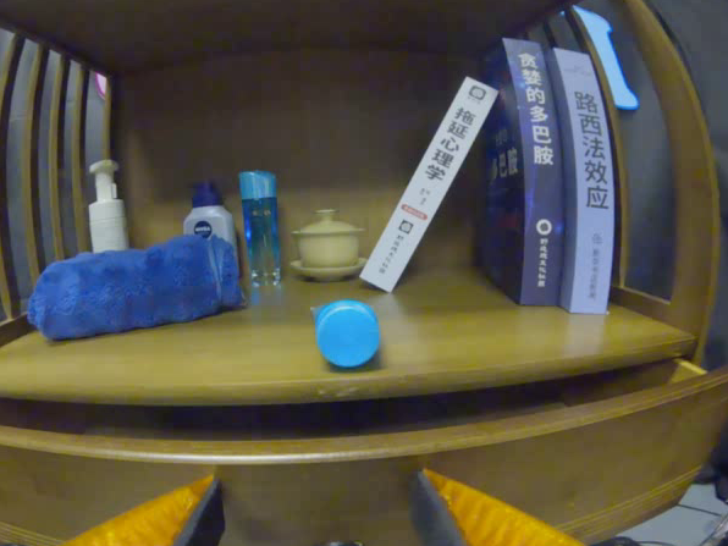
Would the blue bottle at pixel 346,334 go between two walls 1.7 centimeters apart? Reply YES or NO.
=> NO
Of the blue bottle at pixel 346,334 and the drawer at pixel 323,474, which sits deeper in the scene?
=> The blue bottle is deeper.
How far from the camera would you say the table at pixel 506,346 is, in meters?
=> That's 0.214 meters.
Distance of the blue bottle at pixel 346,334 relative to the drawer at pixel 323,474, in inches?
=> The distance is about 3.1 inches.
